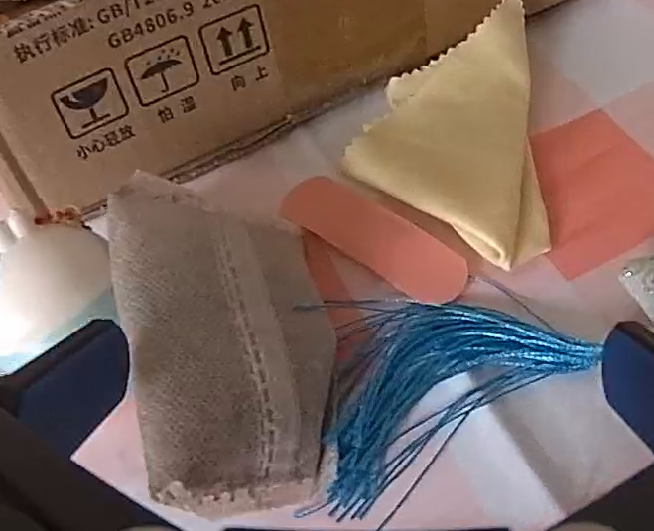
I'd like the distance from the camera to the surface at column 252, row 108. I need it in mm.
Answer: Estimated at 239 mm.
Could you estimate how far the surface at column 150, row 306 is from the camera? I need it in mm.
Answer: That's 169 mm.
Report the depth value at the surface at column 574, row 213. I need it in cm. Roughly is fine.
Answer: Roughly 22 cm from the viewpoint.
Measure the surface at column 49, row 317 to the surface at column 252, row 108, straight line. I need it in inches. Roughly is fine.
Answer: Around 4 in.
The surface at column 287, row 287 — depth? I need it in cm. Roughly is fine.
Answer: It's about 19 cm away.
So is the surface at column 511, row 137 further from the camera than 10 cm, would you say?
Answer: Yes
